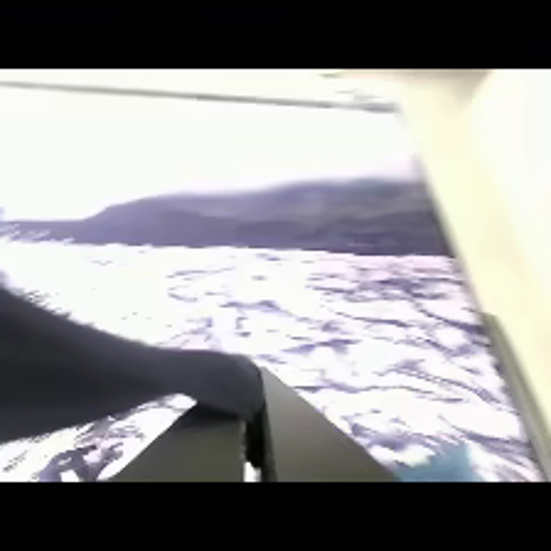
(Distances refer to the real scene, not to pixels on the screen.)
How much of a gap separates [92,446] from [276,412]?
56.1 centimetres

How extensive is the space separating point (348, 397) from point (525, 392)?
259 mm

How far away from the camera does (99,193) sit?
83.8 cm

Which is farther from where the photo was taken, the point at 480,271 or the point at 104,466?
the point at 480,271

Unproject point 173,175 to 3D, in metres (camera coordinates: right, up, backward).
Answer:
(-0.104, 0.203, -0.884)

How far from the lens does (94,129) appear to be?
0.907 meters

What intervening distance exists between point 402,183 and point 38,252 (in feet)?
1.978

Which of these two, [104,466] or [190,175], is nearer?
[104,466]

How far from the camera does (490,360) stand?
80.4 centimetres

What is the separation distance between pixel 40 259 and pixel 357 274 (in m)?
0.451

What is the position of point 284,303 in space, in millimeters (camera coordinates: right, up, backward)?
(61, 2, -790)

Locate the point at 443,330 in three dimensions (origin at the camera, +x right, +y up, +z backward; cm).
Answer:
(29.4, -3.7, -81.6)

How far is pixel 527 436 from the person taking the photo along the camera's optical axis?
2.445ft

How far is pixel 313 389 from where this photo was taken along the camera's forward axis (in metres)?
0.723

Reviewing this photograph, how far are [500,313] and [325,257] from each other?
10.85 inches

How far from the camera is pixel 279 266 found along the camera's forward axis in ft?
2.703

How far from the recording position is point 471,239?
3.018 ft

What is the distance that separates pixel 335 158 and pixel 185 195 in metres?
0.282

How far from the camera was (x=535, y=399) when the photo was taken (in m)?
0.778

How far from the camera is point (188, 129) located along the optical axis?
0.948 metres
